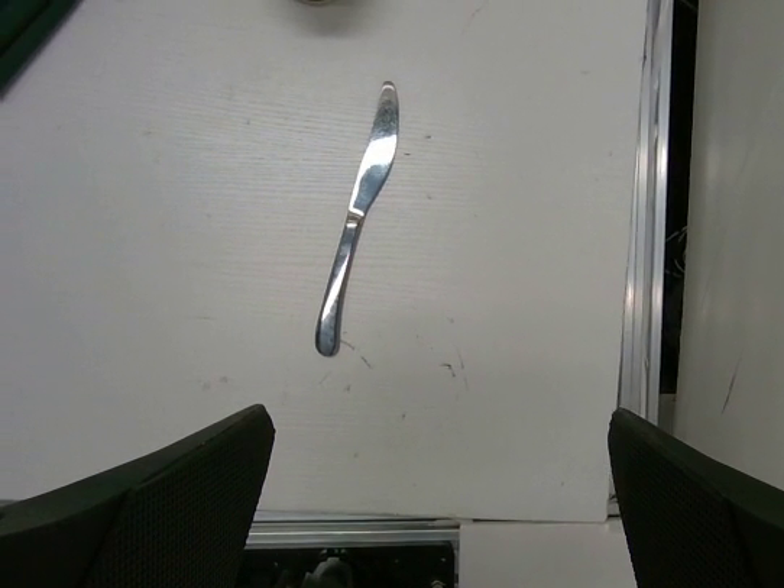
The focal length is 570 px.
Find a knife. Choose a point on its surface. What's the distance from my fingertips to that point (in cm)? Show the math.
Where the fingertips would meet: at (439, 419), depth ≈ 14.9 cm
Knife: at (378, 160), depth ≈ 45.6 cm
Ahead = object depth − fingertip depth = 45.6 − 14.9 = 30.7 cm
Right of the fingertips ≈ -6.2 cm
Down from the fingertips ≈ -17.5 cm
Straight-line distance = √(ahead² + right² + down²) = √(30.7² + (-6.2)² + (-17.5)²) = 35.9 cm
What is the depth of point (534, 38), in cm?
46.0
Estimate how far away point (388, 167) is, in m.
0.458
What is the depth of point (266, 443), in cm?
14.6
